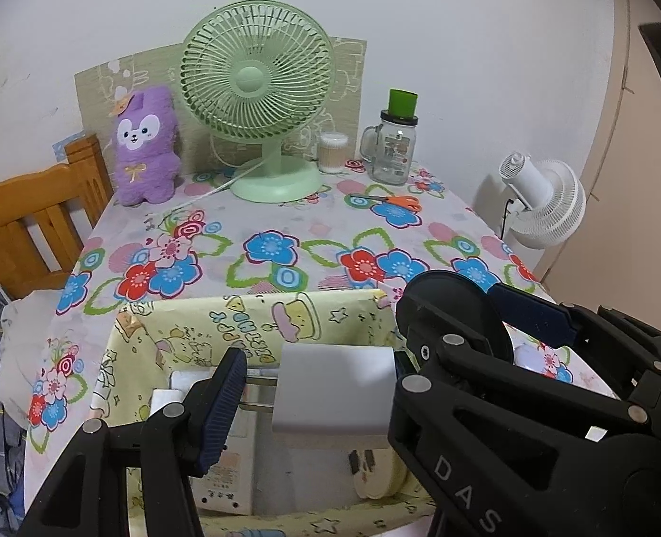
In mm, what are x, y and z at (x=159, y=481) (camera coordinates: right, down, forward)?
(-36, 45, 42)

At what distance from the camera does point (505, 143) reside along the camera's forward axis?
718 mm

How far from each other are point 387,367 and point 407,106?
1.624 feet

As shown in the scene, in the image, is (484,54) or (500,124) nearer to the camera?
(484,54)

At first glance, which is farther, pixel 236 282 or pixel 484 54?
pixel 484 54

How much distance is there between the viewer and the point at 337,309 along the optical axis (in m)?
0.204

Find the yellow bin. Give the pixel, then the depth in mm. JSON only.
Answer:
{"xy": [196, 326], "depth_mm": 189}

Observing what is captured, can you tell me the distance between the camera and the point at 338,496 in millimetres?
168

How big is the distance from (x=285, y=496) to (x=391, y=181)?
1.737 ft

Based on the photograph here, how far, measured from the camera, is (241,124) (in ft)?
1.141

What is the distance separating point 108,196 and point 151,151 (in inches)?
6.98

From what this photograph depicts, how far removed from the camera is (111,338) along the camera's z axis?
0.492ft

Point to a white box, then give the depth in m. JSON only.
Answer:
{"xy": [334, 388], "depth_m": 0.098}

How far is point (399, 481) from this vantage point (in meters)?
0.133

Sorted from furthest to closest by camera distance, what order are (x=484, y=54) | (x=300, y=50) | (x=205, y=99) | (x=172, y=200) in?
(x=484, y=54), (x=172, y=200), (x=205, y=99), (x=300, y=50)

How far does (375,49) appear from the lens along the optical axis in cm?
47.9

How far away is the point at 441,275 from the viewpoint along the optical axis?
14.7 cm

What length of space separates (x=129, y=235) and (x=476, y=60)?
83.9 cm

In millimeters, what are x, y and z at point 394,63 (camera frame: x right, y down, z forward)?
(143, -441, 509)
